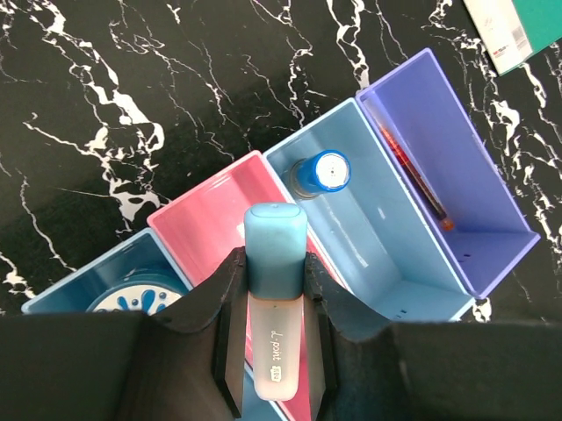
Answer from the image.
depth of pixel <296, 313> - 15 cm
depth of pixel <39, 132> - 23 cm
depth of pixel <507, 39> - 34 cm
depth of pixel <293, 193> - 27 cm
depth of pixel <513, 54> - 34 cm
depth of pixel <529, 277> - 35 cm
